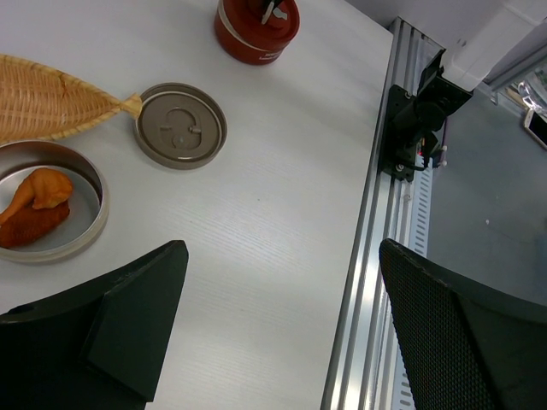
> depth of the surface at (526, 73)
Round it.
about 76 centimeters
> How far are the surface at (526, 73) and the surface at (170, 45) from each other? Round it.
about 78 centimeters
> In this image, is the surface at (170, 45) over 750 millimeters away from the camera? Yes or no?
no
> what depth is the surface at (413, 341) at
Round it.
about 11 centimeters
